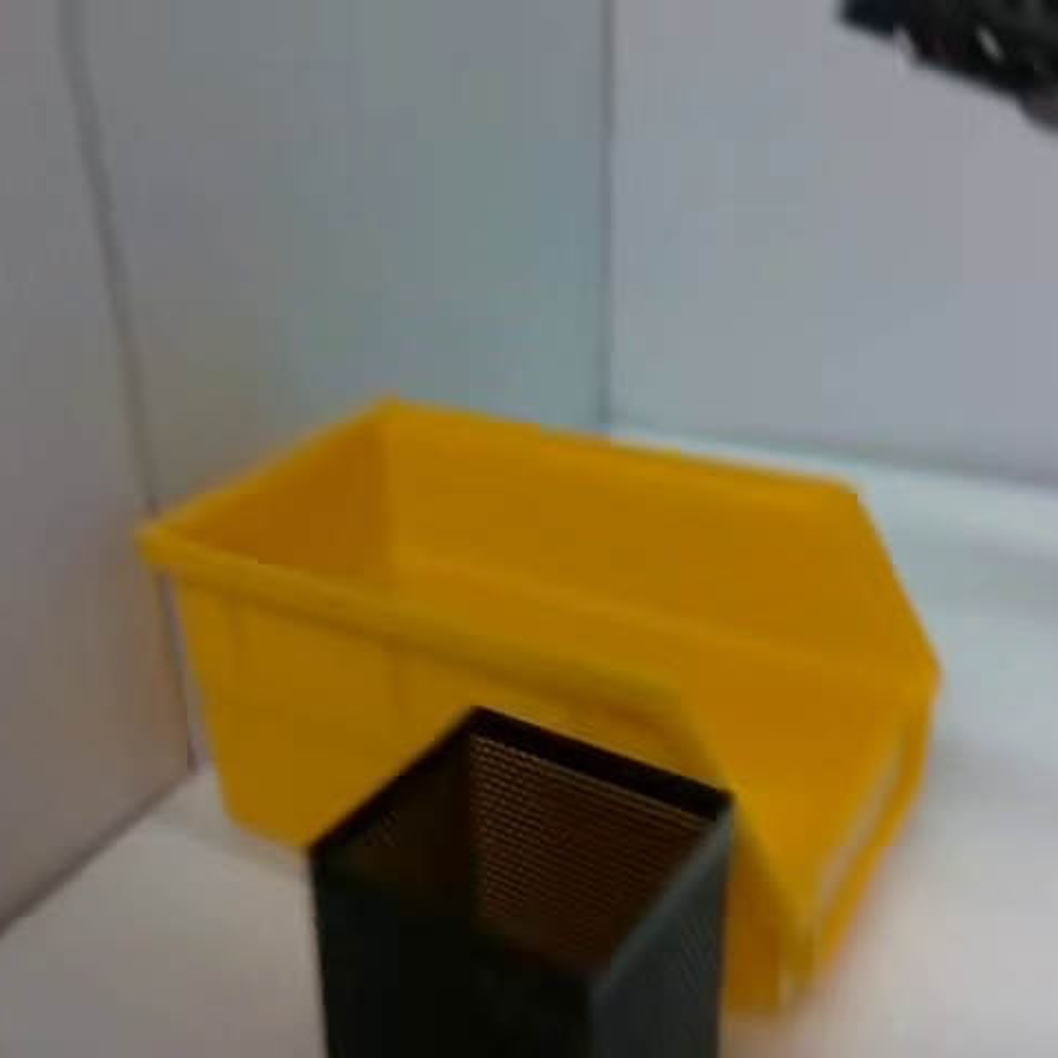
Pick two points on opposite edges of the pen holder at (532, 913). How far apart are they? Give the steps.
True size ≈ 9.3 cm
Edges: (314, 883), (726, 883)
Size in the image = 726 - 314 = 412 px
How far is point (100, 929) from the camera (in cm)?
43.2
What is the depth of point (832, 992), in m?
0.391
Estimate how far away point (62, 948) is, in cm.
42.6
